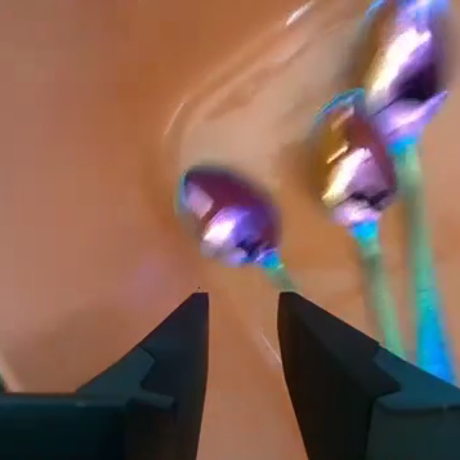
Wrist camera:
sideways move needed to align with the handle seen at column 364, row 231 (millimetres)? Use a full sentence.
Seen from the wrist camera, the handle seen at column 364, row 231 is offset from the fingertips by 60 mm to the right.
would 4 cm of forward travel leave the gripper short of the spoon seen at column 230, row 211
Yes.
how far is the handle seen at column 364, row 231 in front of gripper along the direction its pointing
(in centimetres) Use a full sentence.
Depth-wise, along the approach, the handle seen at column 364, row 231 lies in front of the fingers by 7.6 cm.
